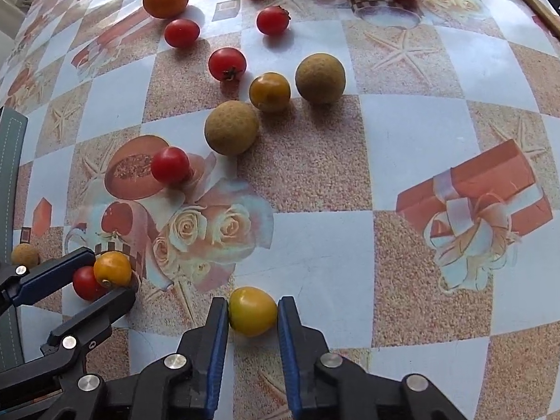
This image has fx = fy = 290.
**Question:** Please check if the tan round fruit at pixel (230,129)'s width goes beyond 6 cm.
**Answer:** no

**Question:** I'd like the distance from the camera to the yellow tomato at pixel (254,312). In cm, please. Number only.
**Answer:** 11.4

**Question:** How much distance separates the camera from the red tomato at pixel (181,32), in cm? Number only.
**Answer:** 15.0

